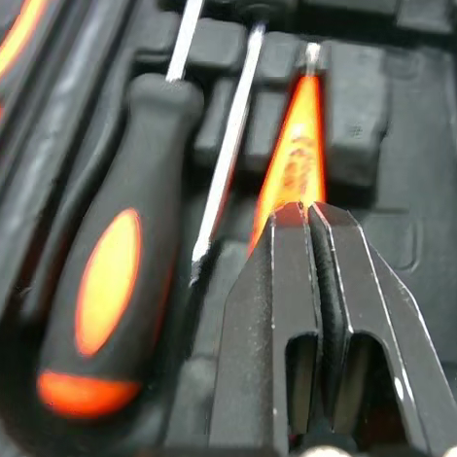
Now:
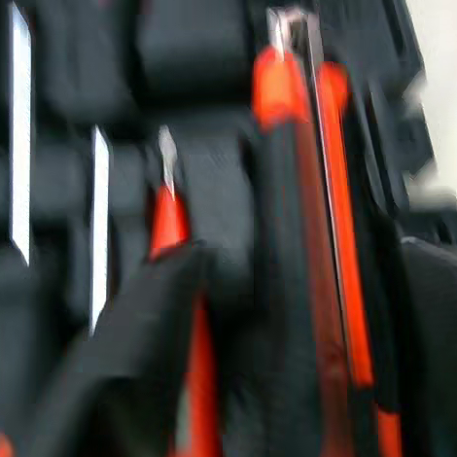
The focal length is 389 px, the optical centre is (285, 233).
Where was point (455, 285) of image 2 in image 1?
on the gripper
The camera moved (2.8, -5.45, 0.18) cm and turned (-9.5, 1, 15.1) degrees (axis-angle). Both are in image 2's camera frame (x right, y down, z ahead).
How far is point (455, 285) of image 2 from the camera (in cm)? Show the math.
In image 1: it moves with the camera, so can't triangulate
Depth by eye ≈ 7.0 cm
